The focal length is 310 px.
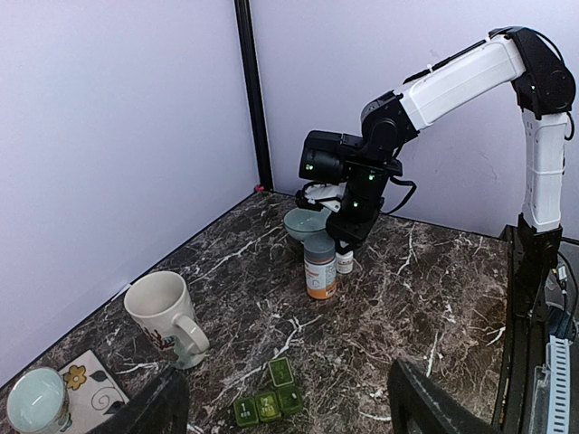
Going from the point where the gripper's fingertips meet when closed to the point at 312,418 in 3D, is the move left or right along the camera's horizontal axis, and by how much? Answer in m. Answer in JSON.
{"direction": "right", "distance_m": 0.038}

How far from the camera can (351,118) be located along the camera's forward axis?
760 mm

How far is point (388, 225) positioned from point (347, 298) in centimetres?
25.9

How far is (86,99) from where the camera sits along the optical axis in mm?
483

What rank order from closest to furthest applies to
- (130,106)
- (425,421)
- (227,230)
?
1. (425,421)
2. (130,106)
3. (227,230)

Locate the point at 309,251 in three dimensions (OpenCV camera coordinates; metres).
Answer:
(0.044, 0.053, 0.484)

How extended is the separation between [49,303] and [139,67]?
52.1 centimetres

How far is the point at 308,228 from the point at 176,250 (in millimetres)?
321

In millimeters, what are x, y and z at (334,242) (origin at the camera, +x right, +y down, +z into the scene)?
(84, 40, 495)

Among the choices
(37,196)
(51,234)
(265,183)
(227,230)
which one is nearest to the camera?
(37,196)

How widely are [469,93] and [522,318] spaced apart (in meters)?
0.38

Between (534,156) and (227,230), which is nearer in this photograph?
(534,156)

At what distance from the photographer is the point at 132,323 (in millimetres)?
521

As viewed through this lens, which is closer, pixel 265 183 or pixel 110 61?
pixel 110 61

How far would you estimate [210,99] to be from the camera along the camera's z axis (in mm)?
752

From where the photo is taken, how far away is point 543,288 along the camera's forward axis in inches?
16.58

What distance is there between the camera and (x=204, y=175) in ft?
2.59

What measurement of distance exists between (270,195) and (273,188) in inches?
4.93

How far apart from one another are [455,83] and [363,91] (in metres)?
0.41

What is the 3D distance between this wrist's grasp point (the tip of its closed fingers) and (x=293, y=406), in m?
0.32

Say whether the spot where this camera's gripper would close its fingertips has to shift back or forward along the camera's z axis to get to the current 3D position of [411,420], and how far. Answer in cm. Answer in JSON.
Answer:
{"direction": "back", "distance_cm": 1.8}

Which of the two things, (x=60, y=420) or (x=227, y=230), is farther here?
(x=227, y=230)

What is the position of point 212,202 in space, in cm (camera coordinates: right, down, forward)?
(-19.0, -4.1, 83.2)

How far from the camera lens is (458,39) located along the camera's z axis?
0.51m

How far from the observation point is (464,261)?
559 millimetres

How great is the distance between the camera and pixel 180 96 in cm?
67.3

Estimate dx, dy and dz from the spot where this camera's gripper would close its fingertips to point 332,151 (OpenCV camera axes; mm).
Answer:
(65, -143, 314)
